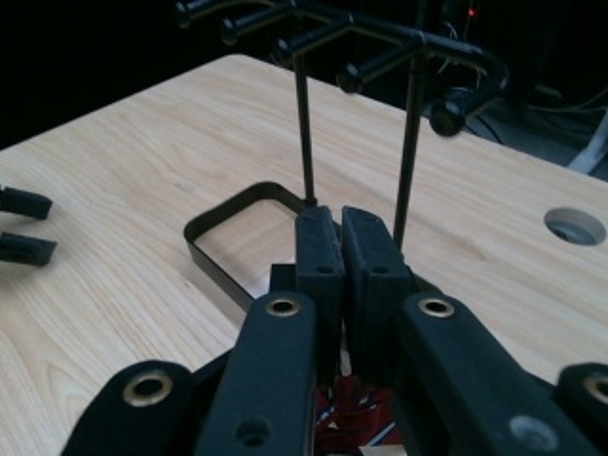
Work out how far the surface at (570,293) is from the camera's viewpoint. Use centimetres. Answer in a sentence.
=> The estimated depth of the surface at (570,293) from the camera is 31.3 cm.
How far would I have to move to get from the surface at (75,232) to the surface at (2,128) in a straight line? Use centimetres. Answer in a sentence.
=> The direct distance between the surface at (75,232) and the surface at (2,128) works out to 58.7 cm.
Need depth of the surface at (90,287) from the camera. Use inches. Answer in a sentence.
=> In this image, the depth of the surface at (90,287) is roughly 13.2 in.
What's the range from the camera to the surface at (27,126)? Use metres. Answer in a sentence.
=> The surface at (27,126) sits 0.827 m from the camera.
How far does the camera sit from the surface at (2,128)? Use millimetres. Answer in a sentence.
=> Measured from the camera, the surface at (2,128) is 791 mm away.
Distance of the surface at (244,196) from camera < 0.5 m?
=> Yes
